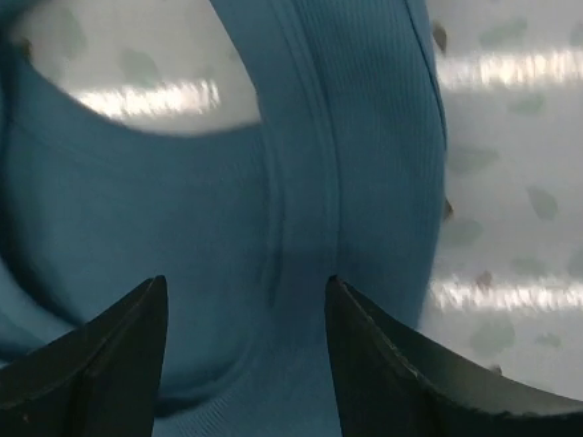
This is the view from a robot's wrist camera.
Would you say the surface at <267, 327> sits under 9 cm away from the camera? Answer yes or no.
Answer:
No.
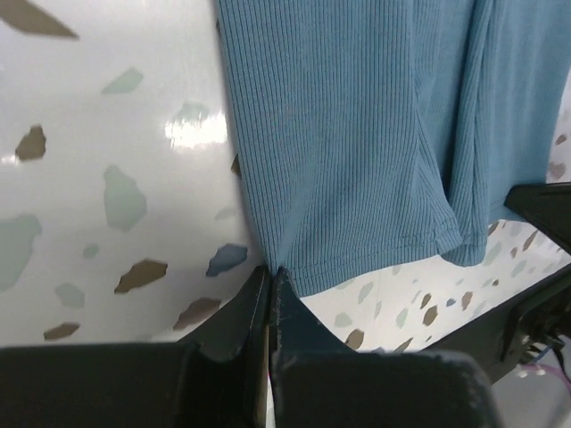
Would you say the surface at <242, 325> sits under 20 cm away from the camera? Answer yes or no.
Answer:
Yes.
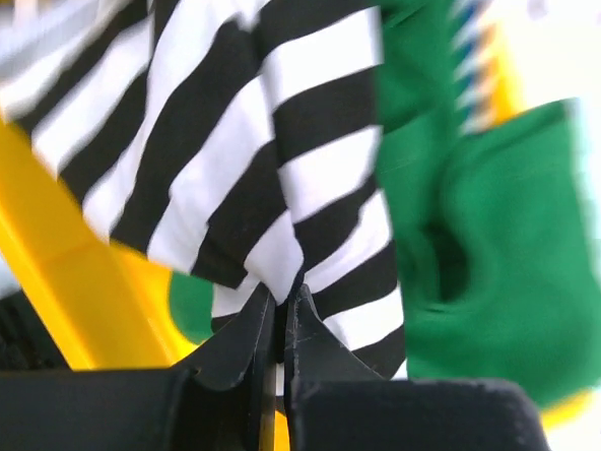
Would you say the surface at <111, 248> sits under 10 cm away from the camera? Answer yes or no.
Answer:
No.
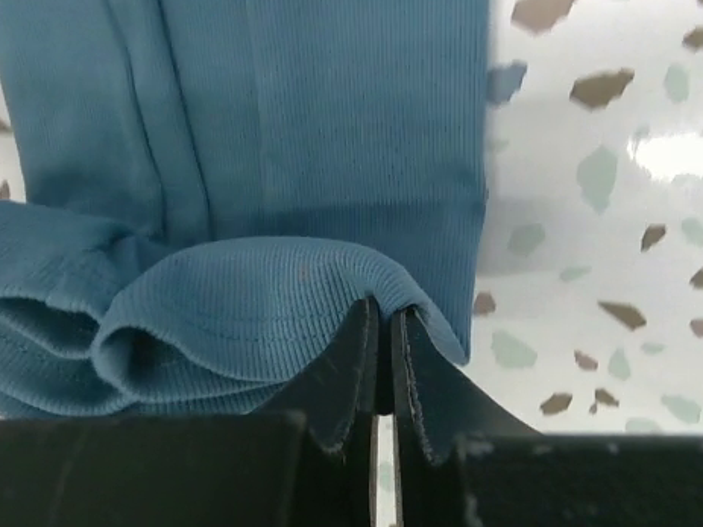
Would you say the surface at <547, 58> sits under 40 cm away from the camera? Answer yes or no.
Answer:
Yes.
